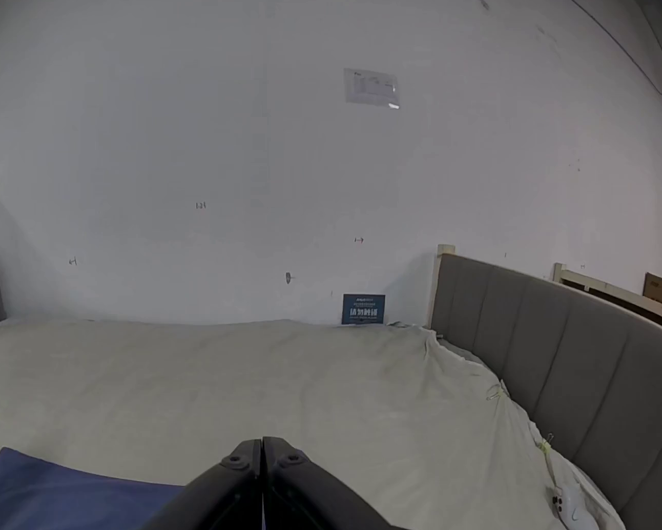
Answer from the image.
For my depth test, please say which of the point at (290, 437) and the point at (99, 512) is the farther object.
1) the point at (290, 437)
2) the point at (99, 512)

1

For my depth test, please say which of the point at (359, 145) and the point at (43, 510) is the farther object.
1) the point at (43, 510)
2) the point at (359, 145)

2

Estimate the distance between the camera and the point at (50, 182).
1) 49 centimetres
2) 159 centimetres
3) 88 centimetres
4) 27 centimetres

3

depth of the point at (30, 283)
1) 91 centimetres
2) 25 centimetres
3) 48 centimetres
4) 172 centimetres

1

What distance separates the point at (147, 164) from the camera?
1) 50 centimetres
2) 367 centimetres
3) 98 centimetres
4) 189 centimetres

3

